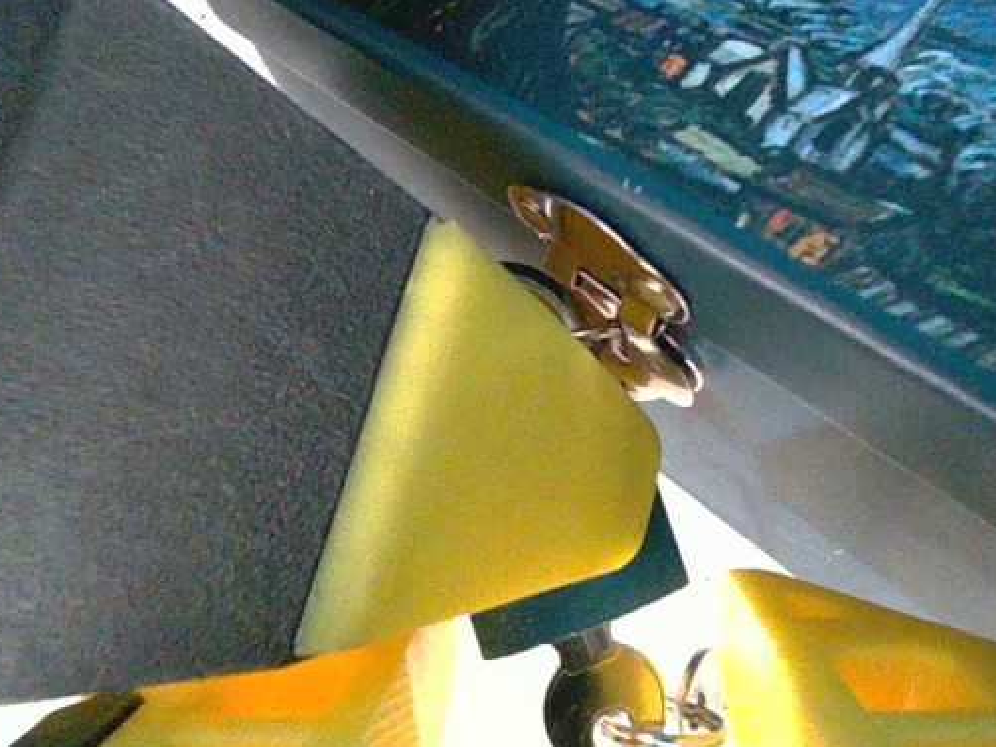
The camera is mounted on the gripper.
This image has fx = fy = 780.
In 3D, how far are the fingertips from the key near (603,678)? 0.8 centimetres
